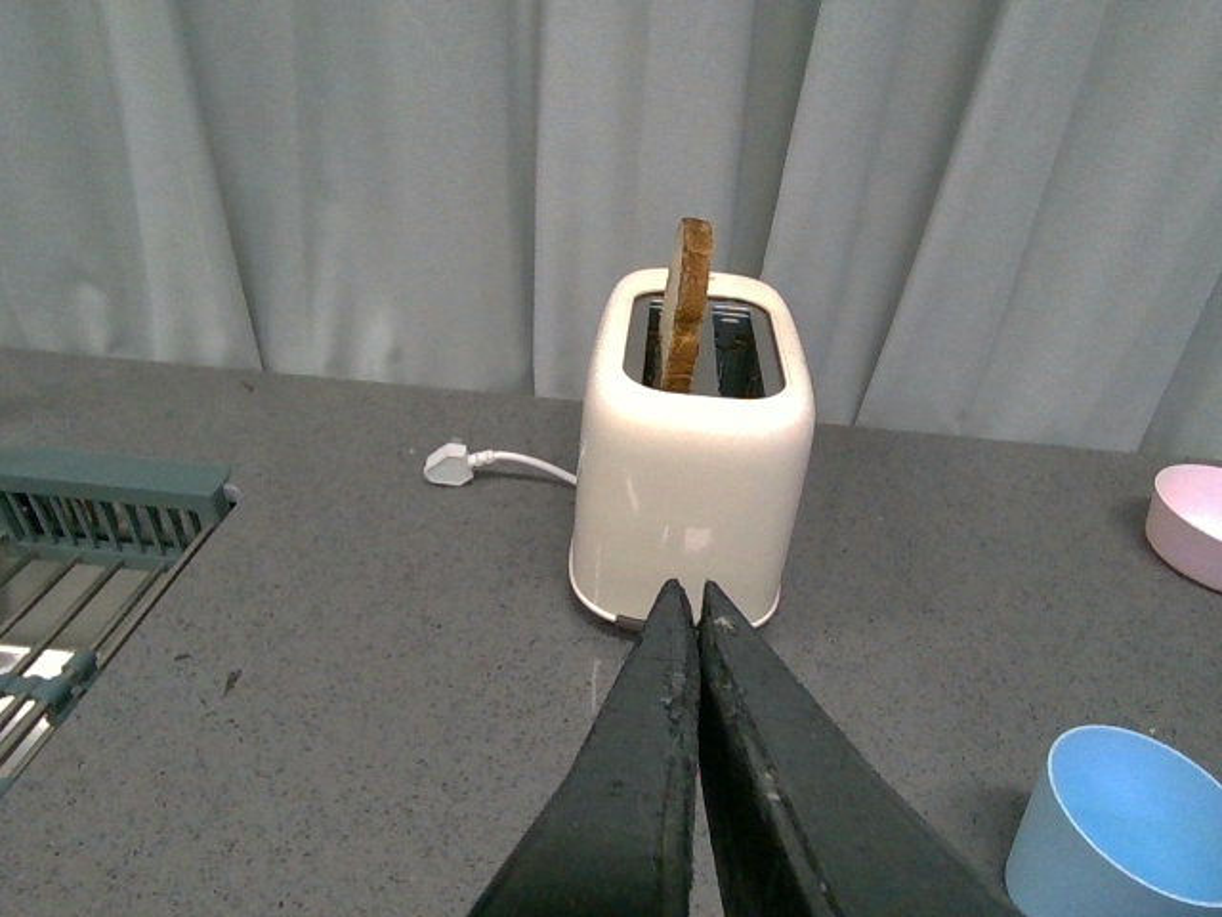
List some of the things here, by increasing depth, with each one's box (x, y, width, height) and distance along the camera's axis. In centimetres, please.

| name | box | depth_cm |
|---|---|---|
| blue cup | [1006, 726, 216, 191] | 34.8 |
| brown bread slice | [659, 218, 55, 176] | 38.5 |
| white toaster | [569, 269, 246, 358] | 40.6 |
| green dish rack | [0, 449, 231, 346] | 60.0 |

